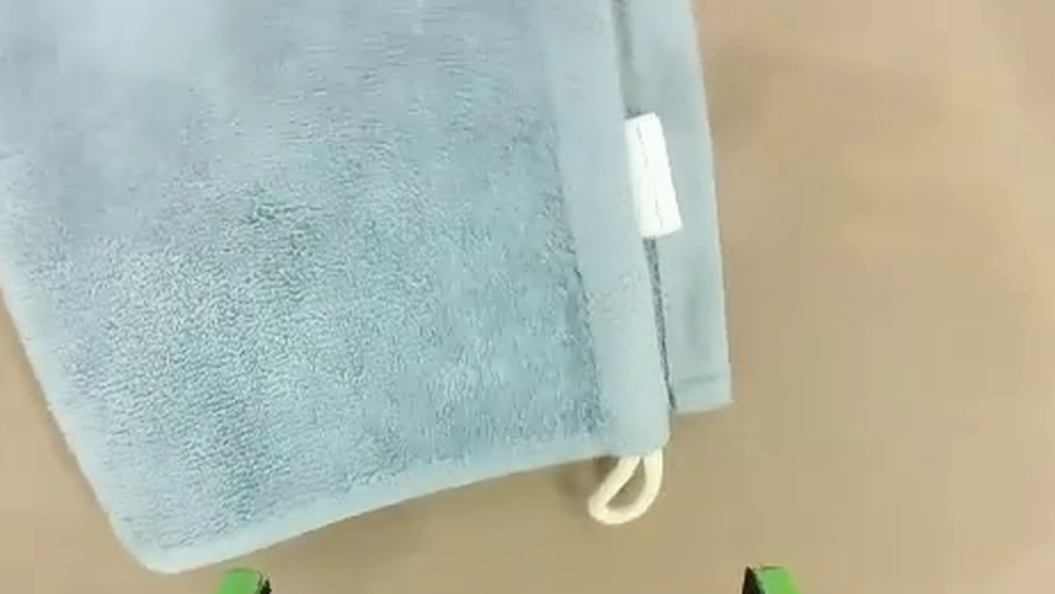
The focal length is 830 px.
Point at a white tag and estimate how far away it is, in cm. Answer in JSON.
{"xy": [658, 213], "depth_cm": 21.3}
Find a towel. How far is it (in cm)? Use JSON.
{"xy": [293, 78], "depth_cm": 18.8}
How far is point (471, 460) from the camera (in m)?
0.228
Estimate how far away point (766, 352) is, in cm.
23.4
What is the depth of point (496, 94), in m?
0.196
